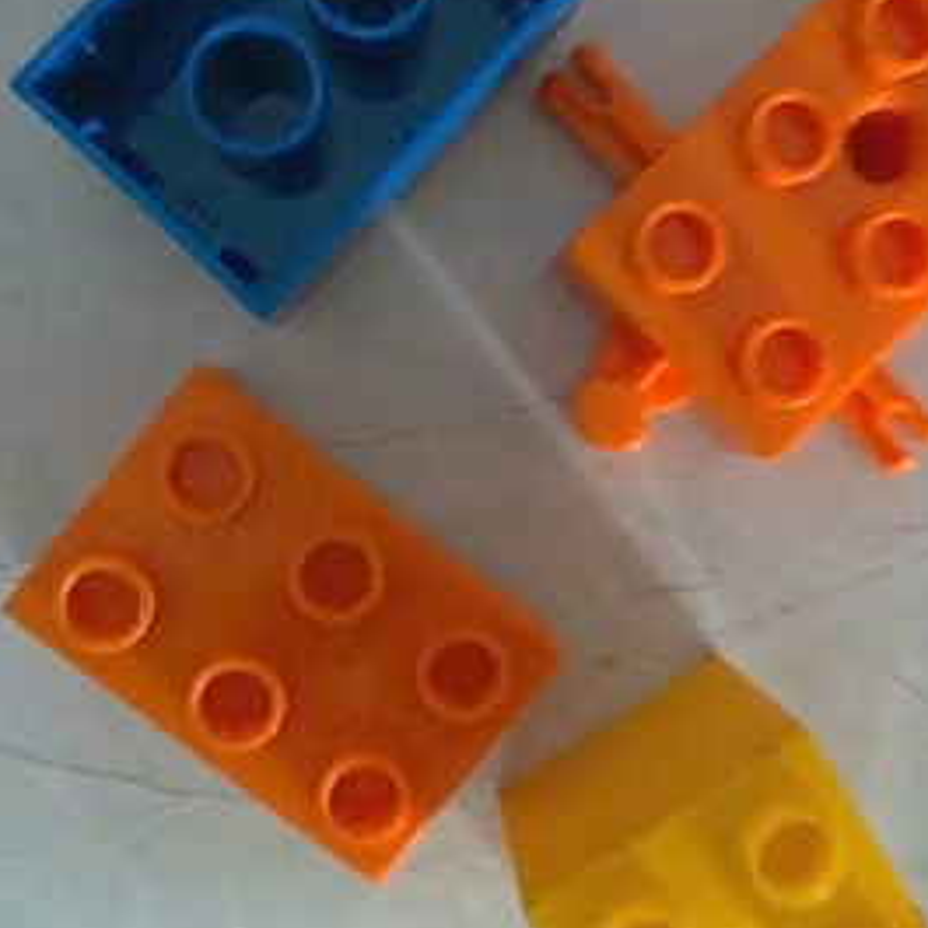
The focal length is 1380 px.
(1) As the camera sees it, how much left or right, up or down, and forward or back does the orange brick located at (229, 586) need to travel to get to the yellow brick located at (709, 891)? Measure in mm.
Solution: right: 47 millimetres, down: 28 millimetres and back: 11 millimetres
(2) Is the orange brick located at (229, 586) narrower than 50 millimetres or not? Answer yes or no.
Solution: yes
